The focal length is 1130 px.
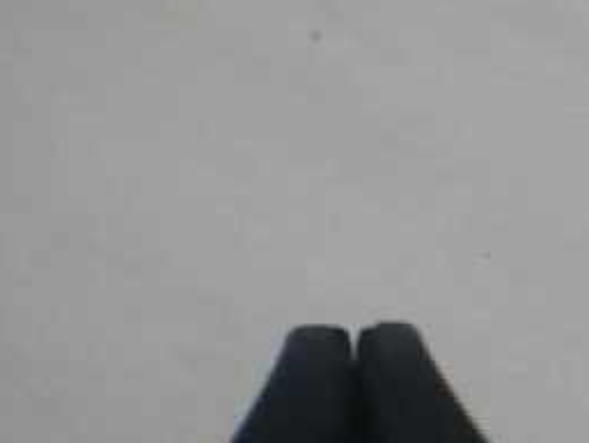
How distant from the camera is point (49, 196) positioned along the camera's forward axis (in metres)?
0.405

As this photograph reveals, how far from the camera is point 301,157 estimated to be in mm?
374

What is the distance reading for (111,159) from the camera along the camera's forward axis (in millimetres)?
398

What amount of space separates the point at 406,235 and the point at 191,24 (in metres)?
0.108

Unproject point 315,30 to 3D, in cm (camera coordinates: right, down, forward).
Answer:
(0.7, -6.4, 37.6)

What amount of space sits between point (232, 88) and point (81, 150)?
0.060 metres

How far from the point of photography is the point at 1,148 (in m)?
0.414

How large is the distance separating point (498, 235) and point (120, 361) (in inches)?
5.32

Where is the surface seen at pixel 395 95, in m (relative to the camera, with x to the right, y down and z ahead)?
(0.033, -0.041, 0.365)

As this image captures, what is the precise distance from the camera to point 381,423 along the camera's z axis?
0.314 feet

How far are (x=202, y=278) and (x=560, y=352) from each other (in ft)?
0.391

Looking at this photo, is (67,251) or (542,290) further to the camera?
(67,251)

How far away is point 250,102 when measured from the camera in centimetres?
38.2

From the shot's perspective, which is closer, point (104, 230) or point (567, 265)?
point (567, 265)

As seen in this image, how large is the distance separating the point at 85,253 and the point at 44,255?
0.016 meters

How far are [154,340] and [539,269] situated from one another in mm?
131

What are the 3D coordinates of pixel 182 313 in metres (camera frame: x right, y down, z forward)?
(-0.037, 0.030, 0.385)

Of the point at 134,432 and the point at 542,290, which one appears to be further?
the point at 134,432

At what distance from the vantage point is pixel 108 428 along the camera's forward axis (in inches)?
15.39

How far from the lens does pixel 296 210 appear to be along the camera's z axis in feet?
1.225

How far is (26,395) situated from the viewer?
40.2cm
